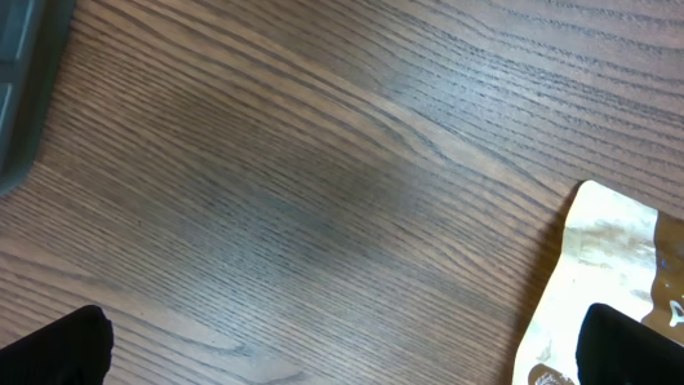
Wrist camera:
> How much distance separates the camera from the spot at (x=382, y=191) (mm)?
approximately 221 millimeters
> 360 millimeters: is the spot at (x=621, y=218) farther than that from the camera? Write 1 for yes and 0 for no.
0
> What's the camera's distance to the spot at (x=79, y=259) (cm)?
approximately 23.4 centimeters
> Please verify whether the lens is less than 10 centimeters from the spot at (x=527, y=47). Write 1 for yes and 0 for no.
0
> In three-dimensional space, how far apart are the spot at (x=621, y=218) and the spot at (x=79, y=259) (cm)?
approximately 29.7 centimeters
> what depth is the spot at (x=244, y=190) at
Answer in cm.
approximately 22.2 centimeters
